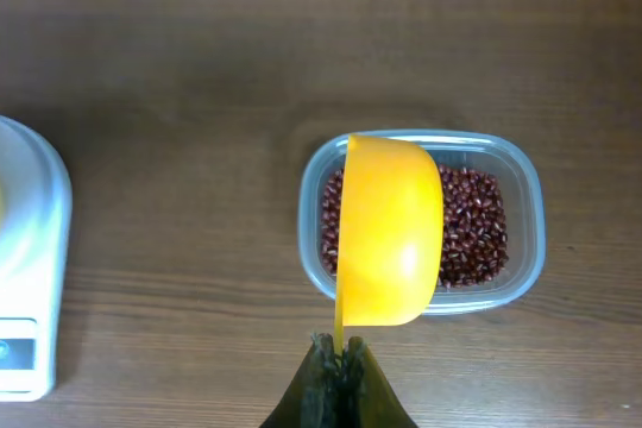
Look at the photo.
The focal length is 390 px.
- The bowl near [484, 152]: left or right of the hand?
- Right
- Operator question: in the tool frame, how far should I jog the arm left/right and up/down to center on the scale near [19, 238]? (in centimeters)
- 24.3 cm left, then 6.4 cm down
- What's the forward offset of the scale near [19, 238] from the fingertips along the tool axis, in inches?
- Approx. 7.0 in
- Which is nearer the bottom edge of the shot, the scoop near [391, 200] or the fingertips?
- The fingertips
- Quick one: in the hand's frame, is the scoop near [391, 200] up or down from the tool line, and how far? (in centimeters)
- 3.4 cm up
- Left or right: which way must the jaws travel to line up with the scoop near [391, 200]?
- Right
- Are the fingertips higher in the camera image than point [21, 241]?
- No
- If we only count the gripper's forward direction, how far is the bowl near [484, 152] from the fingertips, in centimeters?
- Approx. 19.0 cm
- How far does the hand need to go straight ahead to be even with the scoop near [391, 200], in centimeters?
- Approx. 1.7 cm
